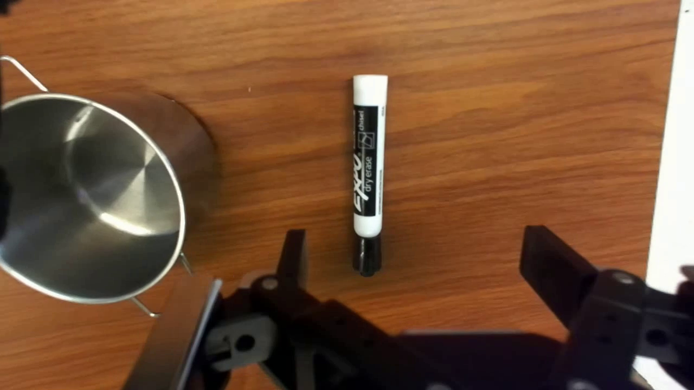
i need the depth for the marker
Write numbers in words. Twenty-one centimetres.
